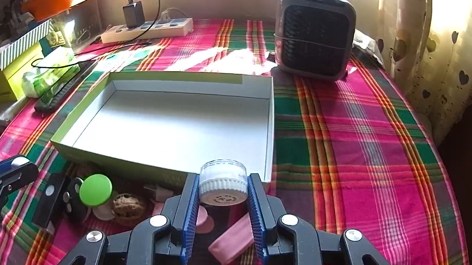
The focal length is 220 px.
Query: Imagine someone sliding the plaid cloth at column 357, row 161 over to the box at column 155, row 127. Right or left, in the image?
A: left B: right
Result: A
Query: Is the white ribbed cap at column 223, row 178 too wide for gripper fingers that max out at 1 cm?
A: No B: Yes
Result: B
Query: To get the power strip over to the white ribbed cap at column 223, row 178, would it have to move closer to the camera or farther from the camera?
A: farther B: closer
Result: B
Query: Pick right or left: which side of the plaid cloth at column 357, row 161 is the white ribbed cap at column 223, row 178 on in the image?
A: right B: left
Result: B
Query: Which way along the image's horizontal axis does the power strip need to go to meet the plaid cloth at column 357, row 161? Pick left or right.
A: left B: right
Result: B
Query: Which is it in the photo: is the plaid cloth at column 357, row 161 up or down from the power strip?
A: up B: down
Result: B
